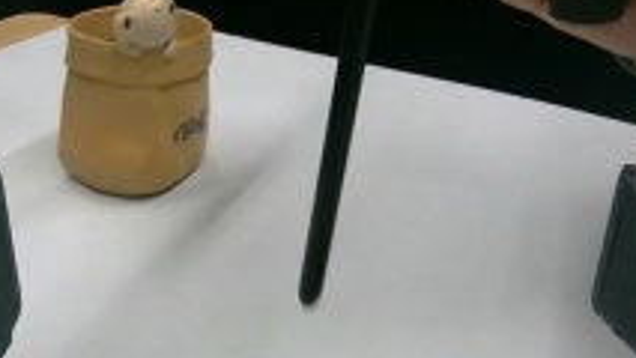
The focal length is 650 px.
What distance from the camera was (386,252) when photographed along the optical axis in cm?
31.3

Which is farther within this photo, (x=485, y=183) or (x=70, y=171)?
(x=485, y=183)

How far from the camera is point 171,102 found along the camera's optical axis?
0.31 m

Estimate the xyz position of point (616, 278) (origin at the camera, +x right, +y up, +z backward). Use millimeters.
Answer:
(42, -14, -94)

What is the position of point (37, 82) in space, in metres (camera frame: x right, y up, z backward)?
(-0.198, 0.068, -0.443)

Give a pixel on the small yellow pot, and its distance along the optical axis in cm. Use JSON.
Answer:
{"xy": [135, 99], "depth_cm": 30.0}

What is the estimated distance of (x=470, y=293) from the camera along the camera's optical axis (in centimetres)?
29.3

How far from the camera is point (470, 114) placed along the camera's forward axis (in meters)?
0.48

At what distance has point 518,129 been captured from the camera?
472 millimetres

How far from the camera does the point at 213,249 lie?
0.29m

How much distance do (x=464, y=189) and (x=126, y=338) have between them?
22.0 centimetres

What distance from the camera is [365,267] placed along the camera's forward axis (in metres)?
0.30

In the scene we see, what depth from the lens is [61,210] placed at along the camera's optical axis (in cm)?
30.6

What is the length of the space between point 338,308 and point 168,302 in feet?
0.23

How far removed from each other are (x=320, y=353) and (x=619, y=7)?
0.16m

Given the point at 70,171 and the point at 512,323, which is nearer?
the point at 512,323

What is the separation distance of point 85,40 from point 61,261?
0.10m

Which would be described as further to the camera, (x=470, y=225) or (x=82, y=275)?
(x=470, y=225)
